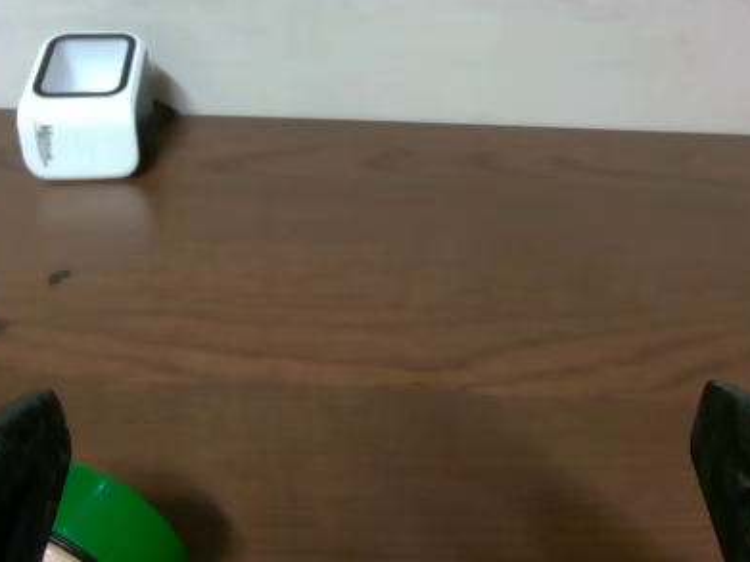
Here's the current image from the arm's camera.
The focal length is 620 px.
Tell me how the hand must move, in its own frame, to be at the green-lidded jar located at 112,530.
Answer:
Left by 0.079 m, then down by 0.096 m, then forward by 0.060 m
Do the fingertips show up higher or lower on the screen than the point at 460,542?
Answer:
Higher
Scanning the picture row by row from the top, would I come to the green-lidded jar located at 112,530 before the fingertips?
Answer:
No
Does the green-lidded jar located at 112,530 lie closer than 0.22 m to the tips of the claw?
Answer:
Yes
